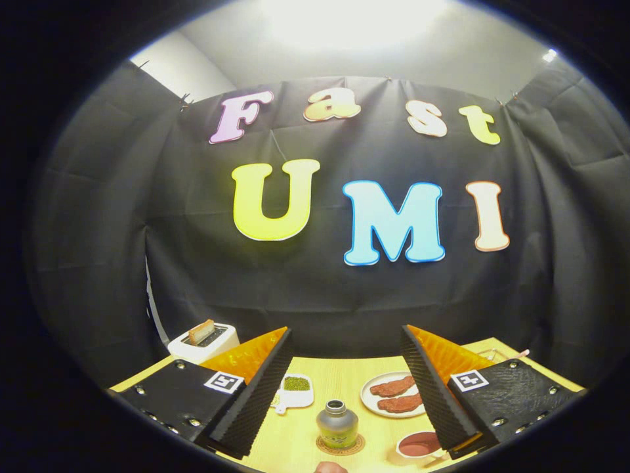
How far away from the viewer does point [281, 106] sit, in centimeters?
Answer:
71.6 centimeters, roughly.
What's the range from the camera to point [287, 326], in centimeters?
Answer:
Close to 61.5 centimeters.
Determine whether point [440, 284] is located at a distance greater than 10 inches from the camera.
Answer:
yes
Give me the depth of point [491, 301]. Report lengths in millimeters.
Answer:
I'd say 541 millimeters.
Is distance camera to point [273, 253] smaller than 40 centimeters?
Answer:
no
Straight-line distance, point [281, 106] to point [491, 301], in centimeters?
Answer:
Estimated: 117.9 centimeters.
